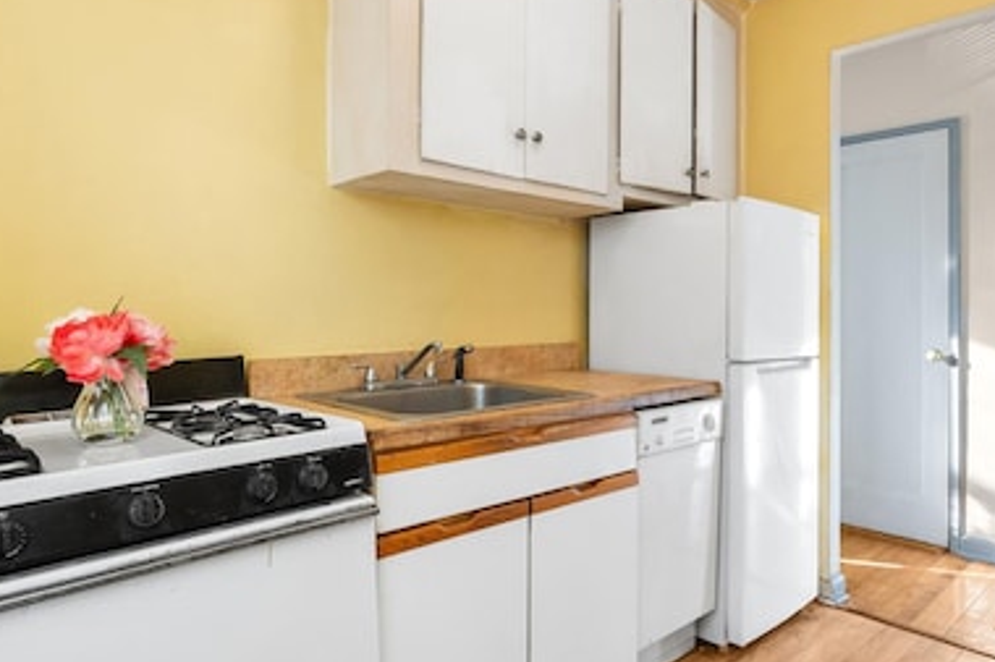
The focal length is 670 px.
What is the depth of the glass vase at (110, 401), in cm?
123.9
